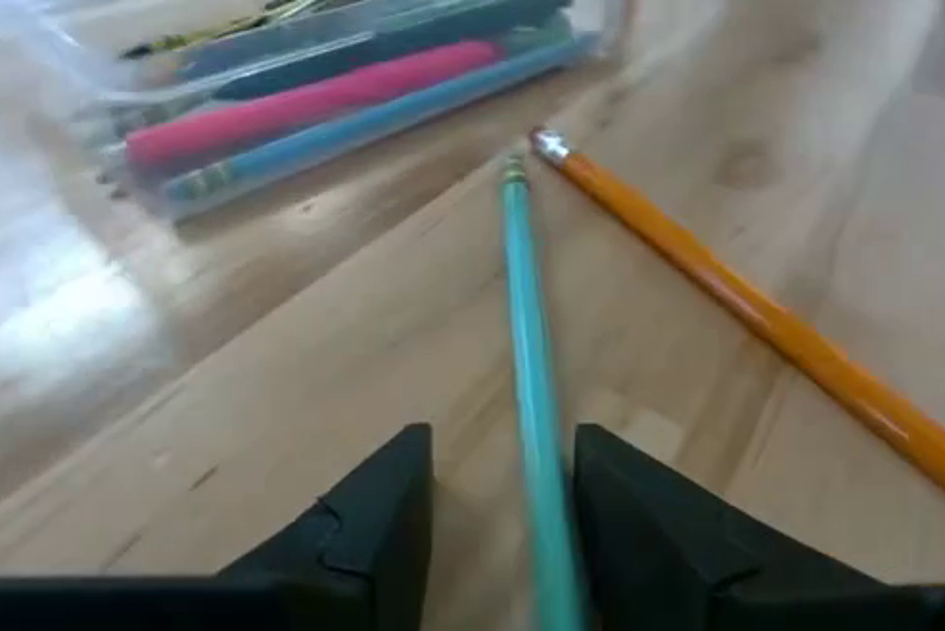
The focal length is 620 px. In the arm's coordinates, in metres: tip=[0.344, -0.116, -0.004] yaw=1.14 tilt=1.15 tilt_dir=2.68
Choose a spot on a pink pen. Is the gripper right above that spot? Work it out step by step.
Pink pen: at (305, 112)
Where the gripper would land: (506, 472)
Error right in the image ≈ -0.057 m
Error up in the image ≈ 0.124 m
Image right, in the arm's axes = (cos(yaw), sin(yaw)) = (cos(1.14), sin(1.14)) = (0.418, 0.909)
Image up, in the arm's axes = (-sin(yaw), cos(yaw)) = (-0.909, 0.418)
Move = error right * image right + error up * image up = -0.057 * (0.418, 0.909) + 0.124 * (-0.909, 0.418) = (-0.137, 0.000) m
Goal = tip + move = (0.344, -0.116) + (-0.137, 0.000) = (0.207, -0.116) m
Distance to move = sqrt((-0.137)^2 + 0.000^2) = 0.137 m
Lined up (within 0.02 m)? 0.137 >= 0.02, so no
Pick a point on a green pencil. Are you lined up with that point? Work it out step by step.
Green pencil: at (530, 365)
Where the gripper would land: (506, 472)
Error right in the image ≈ 0.006 m
Error up in the image ≈ 0.024 m
Image right, in the arm's axes = (cos(yaw), sin(yaw)) = (cos(1.14), sin(1.14)) = (0.418, 0.909)
Image up, in the arm's axes = (-sin(yaw), cos(yaw)) = (-0.909, 0.418)
Move = error right * image right + error up * image up = 0.006 * (0.418, 0.909) + 0.024 * (-0.909, 0.418) = (-0.019, 0.015) m
Goal = tip + move = (0.344, -0.116) + (-0.019, 0.015) = (0.325, -0.101) m
Distance to move = sqrt((-0.019)^2 + 0.015^2) = 0.024 m
Lined up (within 0.02 m)? 0.024 >= 0.02, so no
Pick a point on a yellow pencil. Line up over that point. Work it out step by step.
Yellow pencil: at (794, 336)
Where the gripper would land: (506, 472)
Error right in the image ≈ 0.064 m
Error up in the image ≈ 0.034 m
Image right, in the arm's axes = (cos(yaw), sin(yaw)) = (cos(1.14), sin(1.14)) = (0.418, 0.909)
Image up, in the arm's axes = (-sin(yaw), cos(yaw)) = (-0.909, 0.418)
Move = error right * image right + error up * image up = 0.064 * (0.418, 0.909) + 0.034 * (-0.909, 0.418) = (-0.004, 0.072) m
Goal = tip + move = (0.344, -0.116) + (-0.004, 0.072) = (0.340, -0.044) m
Distance to move = sqrt((-0.004)^2 + 0.072^2) = 0.072 m
Lined up to begin with (within 0.02 m)? 0.072 >= 0.02, so no
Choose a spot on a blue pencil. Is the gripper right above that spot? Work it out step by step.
Blue pencil: at (353, 133)
Where the gripper would land: (506, 472)
Error right in the image ≈ -0.041 m
Error up in the image ≈ 0.116 m
Image right, in the arm's axes = (cos(yaw), sin(yaw)) = (cos(1.14), sin(1.14)) = (0.418, 0.909)
Image up, in the arm's axes = (-sin(yaw), cos(yaw)) = (-0.909, 0.418)
Move = error right * image right + error up * image up = -0.041 * (0.418, 0.909) + 0.116 * (-0.909, 0.418) = (-0.123, 0.011) m
Goal = tip + move = (0.344, -0.116) + (-0.123, 0.011) = (0.221, -0.105) m
Distance to move = sqrt((-0.123)^2 + 0.011^2) = 0.123 m
Lined up (within 0.02 m)? 0.123 >= 0.02, so no
